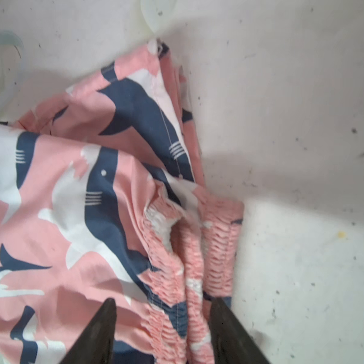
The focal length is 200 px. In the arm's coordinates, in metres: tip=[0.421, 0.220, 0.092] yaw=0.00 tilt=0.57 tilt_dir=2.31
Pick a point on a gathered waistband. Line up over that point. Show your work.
Gathered waistband: at (192, 251)
Going straight down, the gripper lands at: (185, 273)
Offset right in the picture ≈ 0.004 m
Offset up in the picture ≈ 0.012 m
Picture right, in the arm's axes = (cos(yaw), sin(yaw)) = (cos(0.00), sin(0.00)) = (1.000, 0.000)
Picture up, in the arm's axes = (-sin(yaw), cos(yaw)) = (0.000, 1.000)
Move = offset right × picture right + offset up × picture up = 0.004 × (1.000, 0.000) + 0.012 × (0.000, 1.000) = (0.004, 0.012) m
Target = tip + move = (0.421, 0.220) + (0.004, 0.012) = (0.425, 0.232) m
Length of the move = √(0.004² + 0.012²) = 0.013 m
Already lined up (within 0.02 m)? 0.013 < 0.02, so yes
